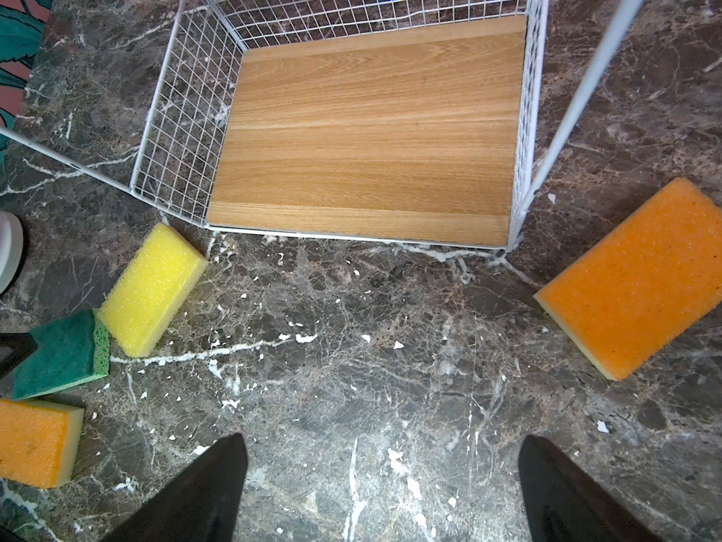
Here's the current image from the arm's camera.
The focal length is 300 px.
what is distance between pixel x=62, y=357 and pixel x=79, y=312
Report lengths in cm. 5.5cm
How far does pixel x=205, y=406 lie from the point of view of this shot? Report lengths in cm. 29.9cm
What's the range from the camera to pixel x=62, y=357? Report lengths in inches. 13.7in
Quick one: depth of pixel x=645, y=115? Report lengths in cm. 22.2cm
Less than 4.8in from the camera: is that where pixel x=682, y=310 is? no
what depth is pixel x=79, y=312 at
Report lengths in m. 0.382m
